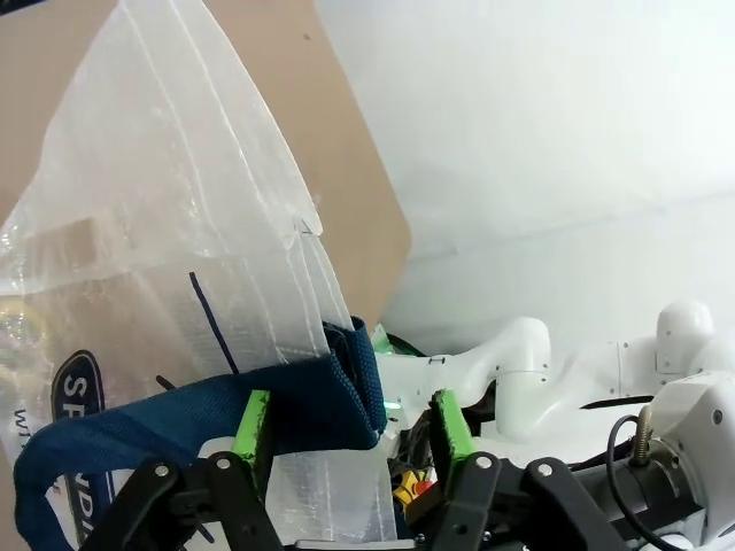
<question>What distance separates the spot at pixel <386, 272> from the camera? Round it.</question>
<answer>The range from the camera to the spot at pixel <386, 272> is 28 in.</answer>
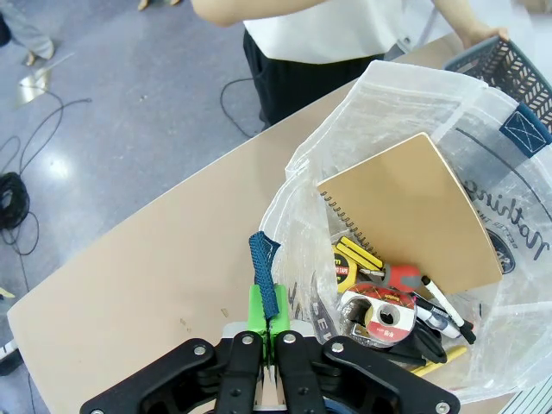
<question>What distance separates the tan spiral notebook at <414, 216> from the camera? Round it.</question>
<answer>The range from the camera to the tan spiral notebook at <414, 216> is 11 in.</answer>
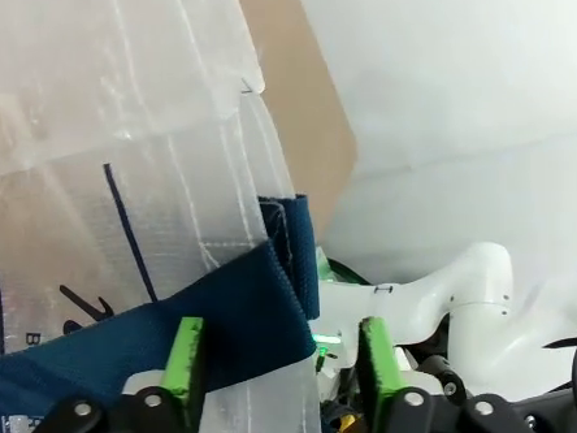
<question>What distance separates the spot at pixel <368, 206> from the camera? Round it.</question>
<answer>The range from the camera to the spot at pixel <368, 206> is 58 in.</answer>
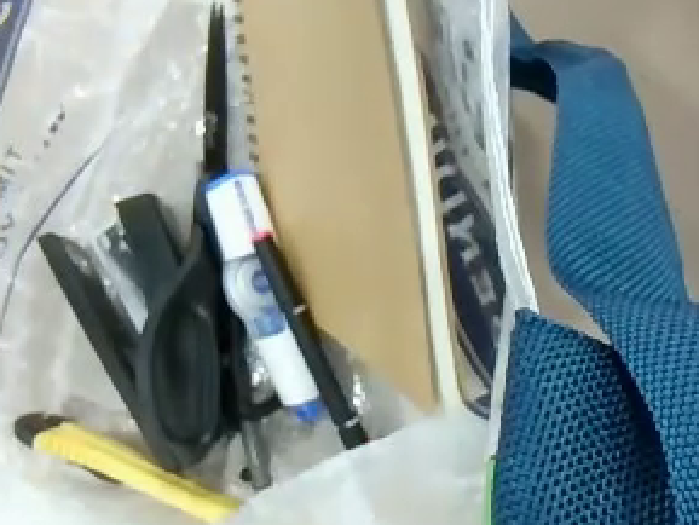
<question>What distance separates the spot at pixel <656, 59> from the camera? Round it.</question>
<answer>The range from the camera to the spot at pixel <656, 59> is 15 in.</answer>
